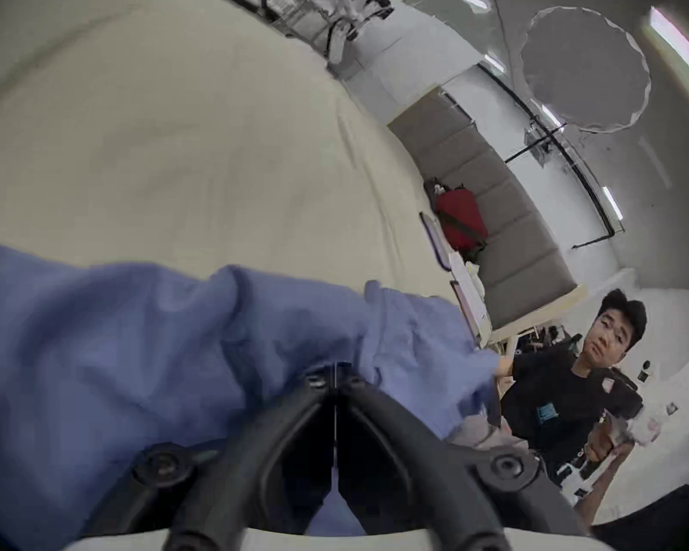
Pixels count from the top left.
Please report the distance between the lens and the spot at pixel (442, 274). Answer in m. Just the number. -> 0.496
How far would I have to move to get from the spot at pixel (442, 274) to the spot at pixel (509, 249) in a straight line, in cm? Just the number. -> 46.3
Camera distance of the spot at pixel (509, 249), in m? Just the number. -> 0.746
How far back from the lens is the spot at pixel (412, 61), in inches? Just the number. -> 79.9
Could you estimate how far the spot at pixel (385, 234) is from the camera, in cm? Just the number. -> 33.2
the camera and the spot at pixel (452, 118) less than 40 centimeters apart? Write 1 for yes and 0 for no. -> 0
